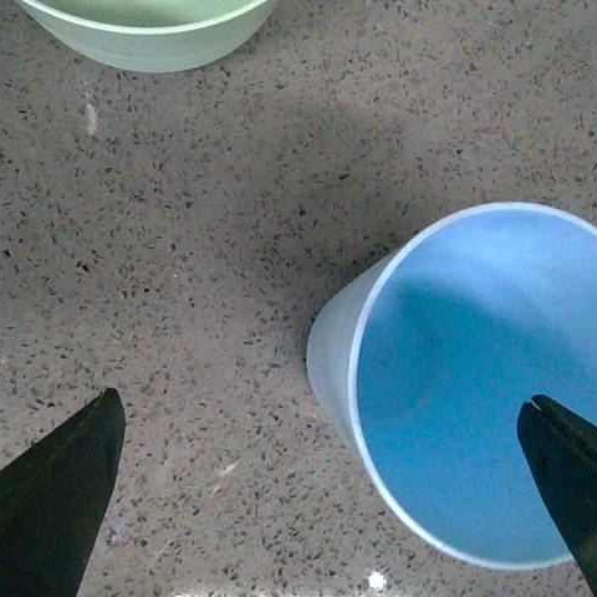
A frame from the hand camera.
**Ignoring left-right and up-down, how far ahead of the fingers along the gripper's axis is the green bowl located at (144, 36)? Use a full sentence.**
Moving straight along its axis, the tool tip reaches the level of the green bowl after 7.8 centimetres.

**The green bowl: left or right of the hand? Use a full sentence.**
Relative to the gripper, the green bowl is on the left.

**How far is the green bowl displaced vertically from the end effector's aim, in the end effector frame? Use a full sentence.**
In the eye-in-hand camera, the up/down gap between the gripper's aim and the green bowl is 6.6 centimetres up.

